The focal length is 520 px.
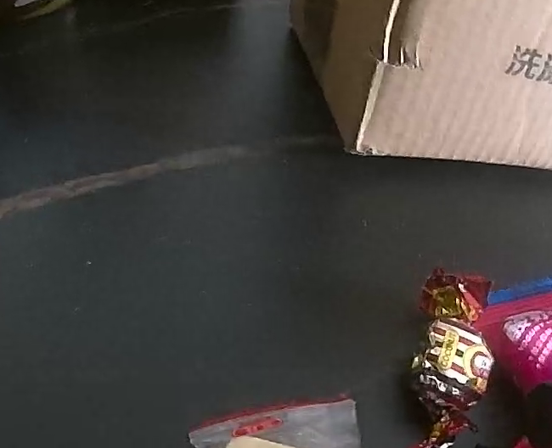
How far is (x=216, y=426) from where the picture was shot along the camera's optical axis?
0.123 m

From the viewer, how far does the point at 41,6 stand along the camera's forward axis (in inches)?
11.71

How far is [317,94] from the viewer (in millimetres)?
246

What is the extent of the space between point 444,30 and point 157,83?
13.5 centimetres

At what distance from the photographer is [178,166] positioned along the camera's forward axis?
0.198 m

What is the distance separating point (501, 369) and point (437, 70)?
0.105m

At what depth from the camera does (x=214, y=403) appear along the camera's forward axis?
133 millimetres

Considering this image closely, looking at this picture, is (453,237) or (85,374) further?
(453,237)

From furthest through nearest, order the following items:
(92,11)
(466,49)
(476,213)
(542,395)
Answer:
(92,11), (476,213), (466,49), (542,395)

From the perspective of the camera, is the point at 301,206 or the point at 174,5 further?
the point at 174,5

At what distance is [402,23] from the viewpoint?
0.528ft

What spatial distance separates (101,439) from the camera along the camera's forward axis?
122mm

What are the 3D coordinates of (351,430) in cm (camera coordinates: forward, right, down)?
(12.1, 1.9, 5.1)

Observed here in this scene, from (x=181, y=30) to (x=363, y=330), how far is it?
0.694 ft

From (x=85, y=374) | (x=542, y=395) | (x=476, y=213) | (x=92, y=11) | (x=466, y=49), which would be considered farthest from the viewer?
(x=92, y=11)

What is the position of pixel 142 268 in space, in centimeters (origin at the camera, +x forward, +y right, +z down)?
(16.2, -4.2, 1.3)

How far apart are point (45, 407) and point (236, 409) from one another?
0.176ft

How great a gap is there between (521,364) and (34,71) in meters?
0.258

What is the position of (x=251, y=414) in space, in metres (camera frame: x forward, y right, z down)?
(0.128, -0.007, 0.049)

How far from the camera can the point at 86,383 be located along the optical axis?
0.437 ft

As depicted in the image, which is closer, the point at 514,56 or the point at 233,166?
the point at 514,56

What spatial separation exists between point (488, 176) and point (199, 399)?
15.8cm

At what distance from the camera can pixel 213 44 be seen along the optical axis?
0.274 m
